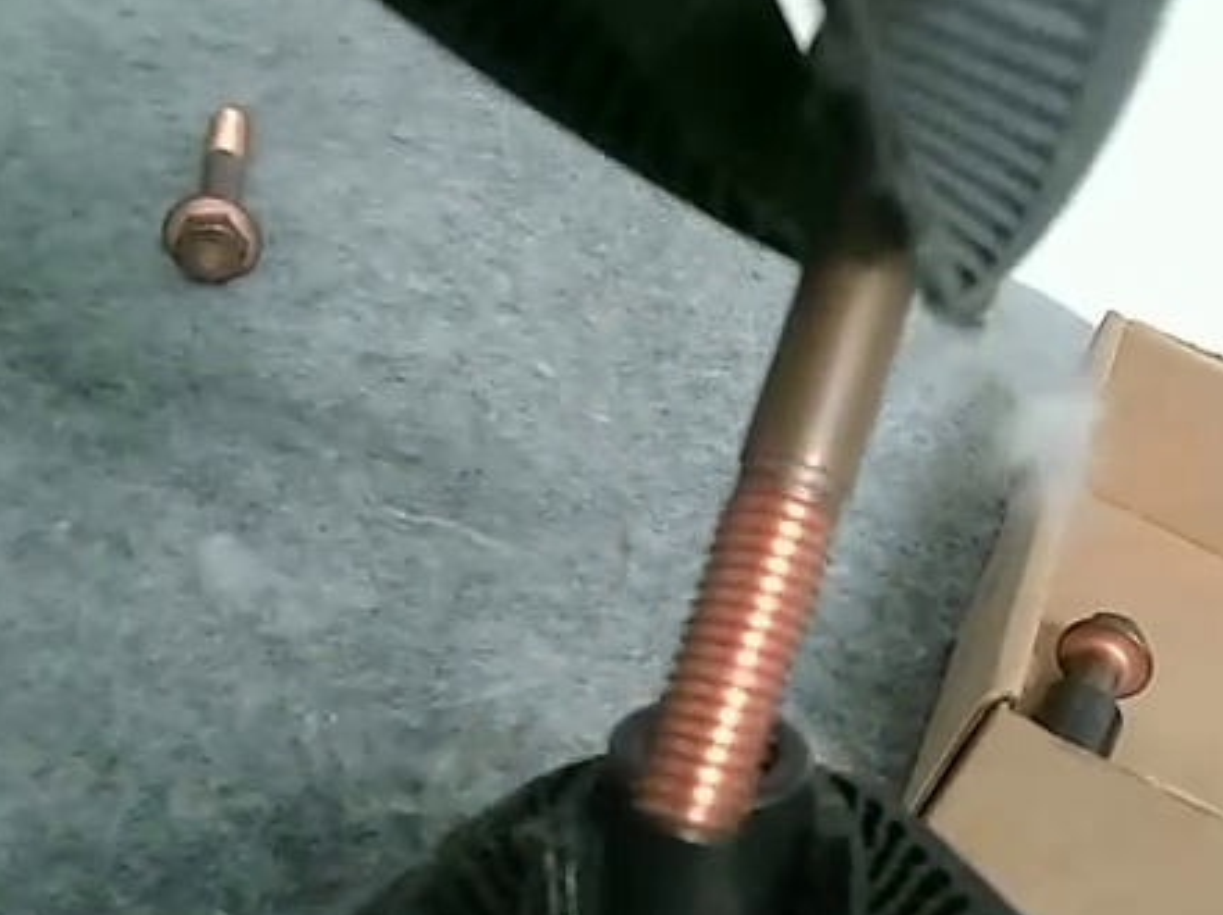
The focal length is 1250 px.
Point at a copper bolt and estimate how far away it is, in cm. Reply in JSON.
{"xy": [852, 303], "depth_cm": 10.0}
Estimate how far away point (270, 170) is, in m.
0.333
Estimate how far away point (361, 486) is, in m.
0.258
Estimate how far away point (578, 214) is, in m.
0.368
